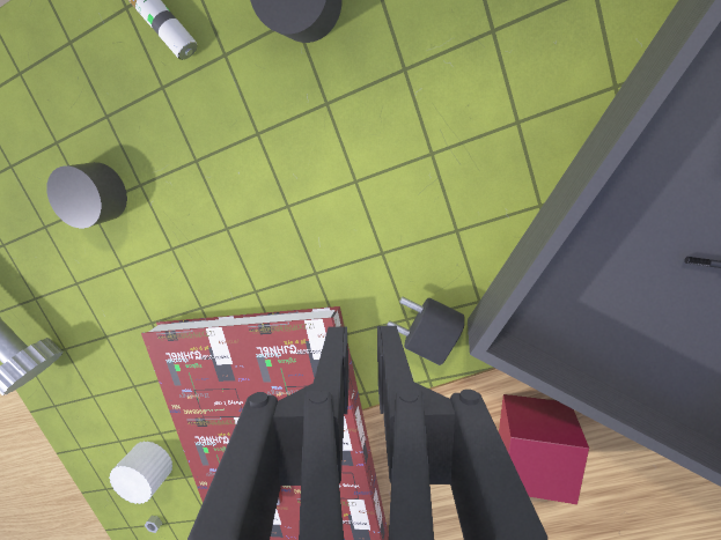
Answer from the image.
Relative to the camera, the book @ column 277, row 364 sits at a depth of 293 mm.
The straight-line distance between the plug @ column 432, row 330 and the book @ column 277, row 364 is 111 mm.
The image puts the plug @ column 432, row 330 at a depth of 255 mm.
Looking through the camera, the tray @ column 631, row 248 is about 235 mm away.
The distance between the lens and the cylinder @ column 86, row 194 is 274 mm.
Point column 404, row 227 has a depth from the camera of 263 mm.
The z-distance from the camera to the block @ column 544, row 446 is 245 mm.
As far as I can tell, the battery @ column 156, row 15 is 235 mm from the camera.
